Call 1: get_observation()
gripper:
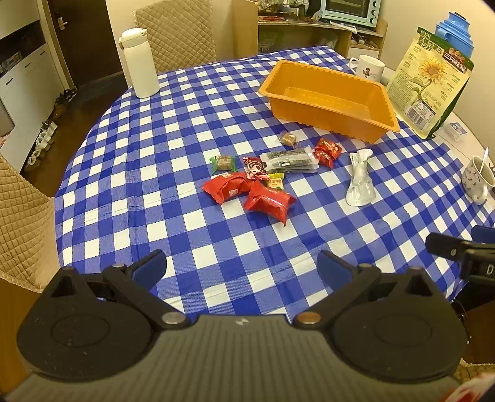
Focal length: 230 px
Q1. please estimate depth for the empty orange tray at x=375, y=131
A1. 0.372 m

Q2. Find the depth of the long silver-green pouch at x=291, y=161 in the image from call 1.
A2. 0.347 m

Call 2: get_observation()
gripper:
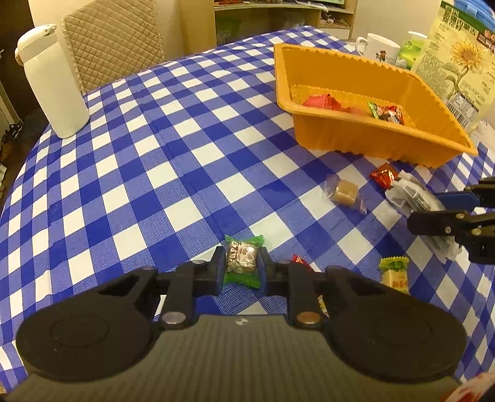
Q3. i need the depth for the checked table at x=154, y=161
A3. 0.240 m

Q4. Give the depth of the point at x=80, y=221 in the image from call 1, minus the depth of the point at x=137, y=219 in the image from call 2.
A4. 0.111 m

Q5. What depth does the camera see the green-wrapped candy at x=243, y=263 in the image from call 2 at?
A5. 0.139 m

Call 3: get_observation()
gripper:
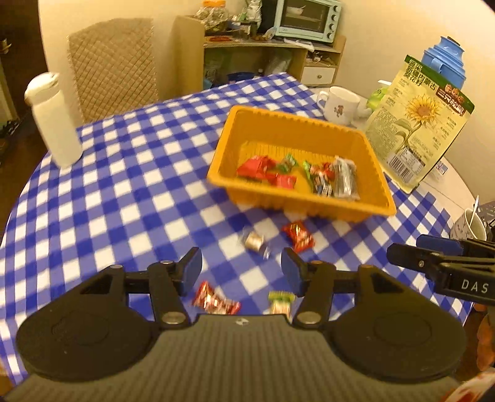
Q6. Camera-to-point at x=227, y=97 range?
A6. 0.566 m

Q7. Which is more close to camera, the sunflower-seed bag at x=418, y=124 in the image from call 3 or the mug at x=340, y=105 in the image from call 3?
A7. the sunflower-seed bag

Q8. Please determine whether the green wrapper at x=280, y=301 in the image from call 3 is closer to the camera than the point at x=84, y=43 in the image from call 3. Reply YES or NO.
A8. YES

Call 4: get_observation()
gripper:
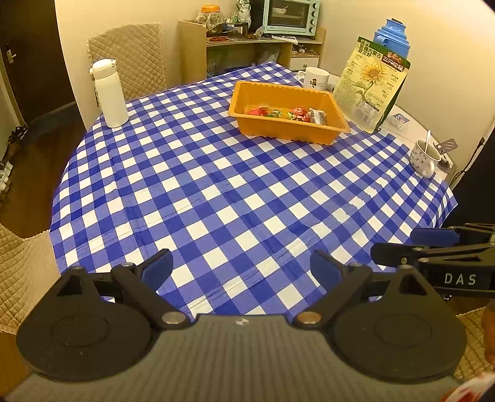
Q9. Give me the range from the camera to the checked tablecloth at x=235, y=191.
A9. 0.411 m

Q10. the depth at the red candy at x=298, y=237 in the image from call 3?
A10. 0.301 m

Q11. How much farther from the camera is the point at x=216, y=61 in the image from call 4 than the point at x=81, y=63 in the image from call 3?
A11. 0.658 m

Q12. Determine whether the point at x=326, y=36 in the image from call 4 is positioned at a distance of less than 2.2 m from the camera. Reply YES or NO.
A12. YES

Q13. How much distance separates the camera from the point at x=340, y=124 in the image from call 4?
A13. 0.489 m

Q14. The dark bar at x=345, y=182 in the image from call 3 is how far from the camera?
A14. 0.365 m

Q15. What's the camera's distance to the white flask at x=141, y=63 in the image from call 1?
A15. 0.454 m

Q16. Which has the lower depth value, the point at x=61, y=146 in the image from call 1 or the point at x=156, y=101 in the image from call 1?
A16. the point at x=156, y=101 in the image from call 1

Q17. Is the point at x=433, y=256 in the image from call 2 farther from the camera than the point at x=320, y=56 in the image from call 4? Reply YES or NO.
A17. NO

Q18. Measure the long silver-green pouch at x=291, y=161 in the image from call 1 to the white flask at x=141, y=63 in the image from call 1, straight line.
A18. 0.430 m

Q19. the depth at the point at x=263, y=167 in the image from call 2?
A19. 0.234 m

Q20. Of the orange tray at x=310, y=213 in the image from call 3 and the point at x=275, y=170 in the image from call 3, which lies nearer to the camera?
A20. the orange tray at x=310, y=213 in the image from call 3

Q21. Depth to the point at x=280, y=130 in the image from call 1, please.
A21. 0.422 m

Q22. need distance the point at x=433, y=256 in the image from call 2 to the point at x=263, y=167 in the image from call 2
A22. 0.207 m

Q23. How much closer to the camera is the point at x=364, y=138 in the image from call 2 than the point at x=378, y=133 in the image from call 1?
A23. 0.157 m

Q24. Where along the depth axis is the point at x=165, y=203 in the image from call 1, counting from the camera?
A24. 0.331 m

